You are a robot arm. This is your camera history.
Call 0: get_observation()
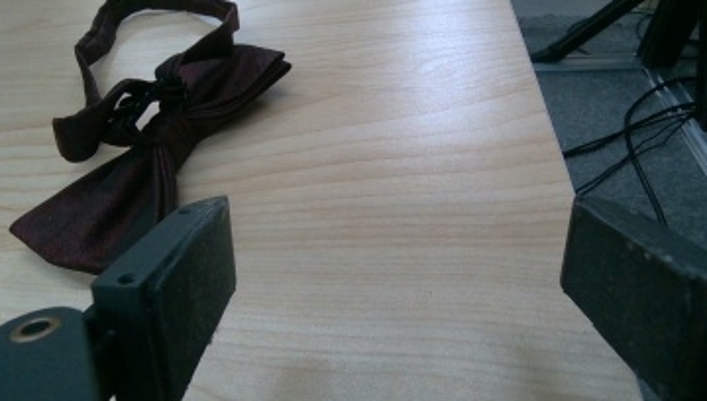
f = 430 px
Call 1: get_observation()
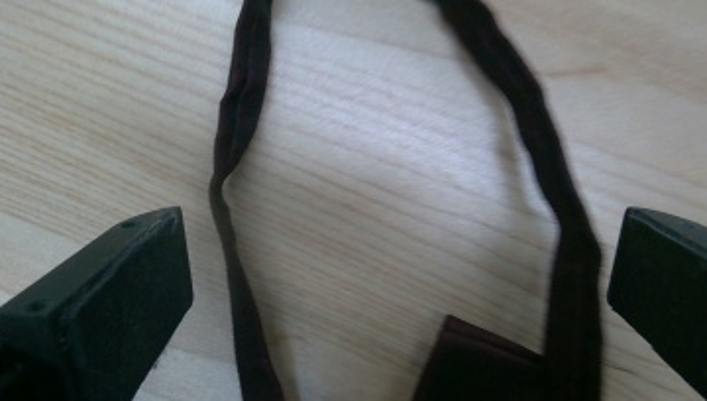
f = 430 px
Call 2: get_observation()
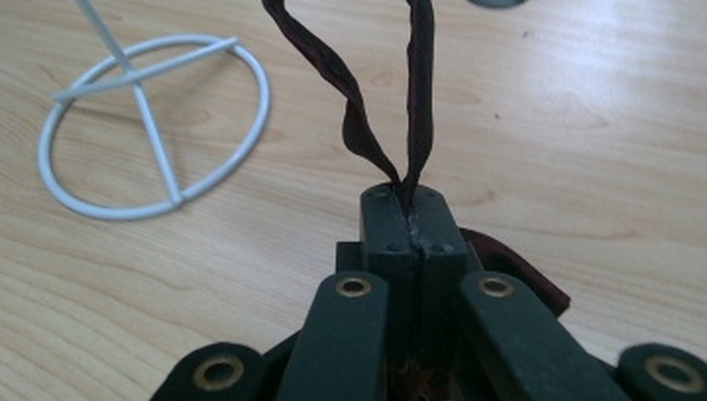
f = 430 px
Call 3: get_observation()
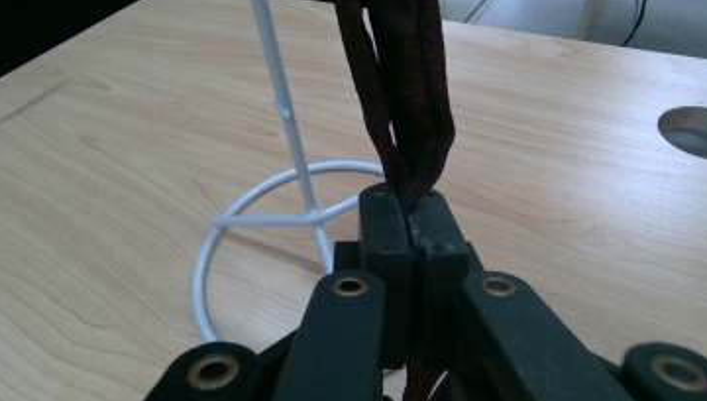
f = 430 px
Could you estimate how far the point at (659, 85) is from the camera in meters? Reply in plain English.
It's 0.278m away.
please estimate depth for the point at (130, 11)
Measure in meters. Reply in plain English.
About 0.473m from the camera.
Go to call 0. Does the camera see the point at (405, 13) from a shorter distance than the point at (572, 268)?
Nope
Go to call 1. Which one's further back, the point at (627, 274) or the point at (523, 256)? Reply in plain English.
It's the point at (523, 256).
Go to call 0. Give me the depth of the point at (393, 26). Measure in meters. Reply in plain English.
Looks like 0.230m.
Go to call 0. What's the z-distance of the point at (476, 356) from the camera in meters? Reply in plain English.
That's 0.115m.
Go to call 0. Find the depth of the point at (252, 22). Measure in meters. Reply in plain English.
I'd estimate 0.252m.
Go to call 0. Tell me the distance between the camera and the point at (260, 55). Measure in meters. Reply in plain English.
It's 0.190m away.
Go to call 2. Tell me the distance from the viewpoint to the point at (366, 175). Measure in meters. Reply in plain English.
The depth is 0.220m.
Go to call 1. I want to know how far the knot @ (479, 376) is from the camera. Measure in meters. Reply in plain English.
About 0.107m.
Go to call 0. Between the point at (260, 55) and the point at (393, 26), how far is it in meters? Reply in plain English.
They're about 0.081m apart.
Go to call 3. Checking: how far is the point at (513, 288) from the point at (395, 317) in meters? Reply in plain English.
It comes to 0.023m.
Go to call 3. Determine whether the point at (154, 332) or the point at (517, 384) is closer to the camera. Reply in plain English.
I'd say the point at (517, 384).
